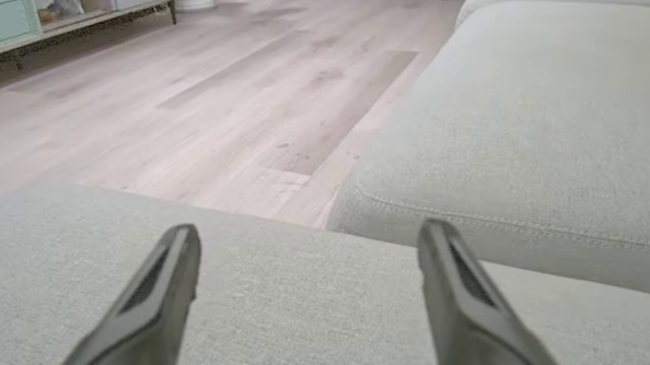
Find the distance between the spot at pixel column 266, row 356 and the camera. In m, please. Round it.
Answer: 0.3
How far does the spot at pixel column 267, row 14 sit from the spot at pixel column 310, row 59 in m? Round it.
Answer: 1.1
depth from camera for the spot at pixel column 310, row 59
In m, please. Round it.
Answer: 2.4
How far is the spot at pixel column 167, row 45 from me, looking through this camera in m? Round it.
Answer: 2.7
